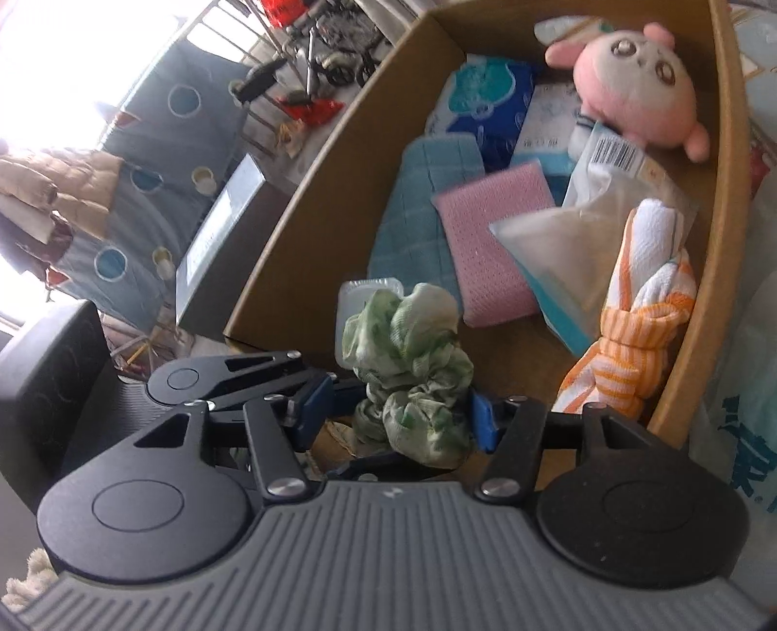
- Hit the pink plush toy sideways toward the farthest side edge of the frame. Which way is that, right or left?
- left
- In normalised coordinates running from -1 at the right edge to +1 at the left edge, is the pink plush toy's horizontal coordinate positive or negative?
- negative
